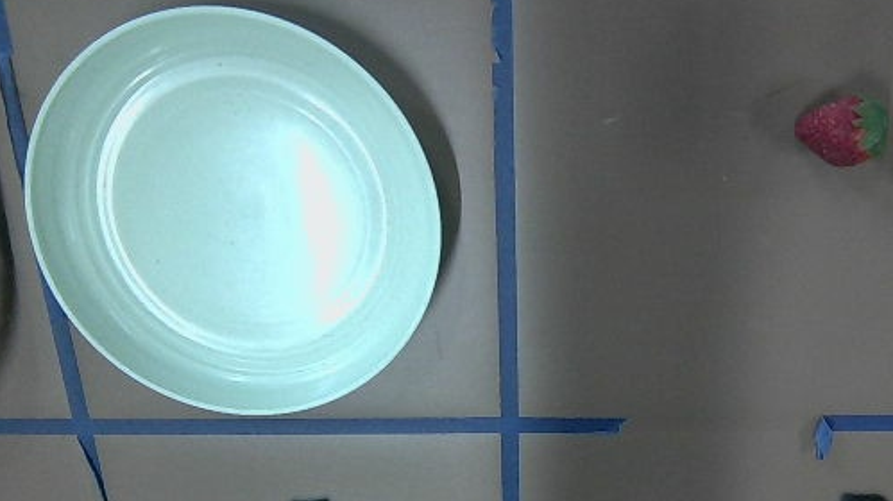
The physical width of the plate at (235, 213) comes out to 0.197 m.
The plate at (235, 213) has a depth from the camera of 0.415 m.
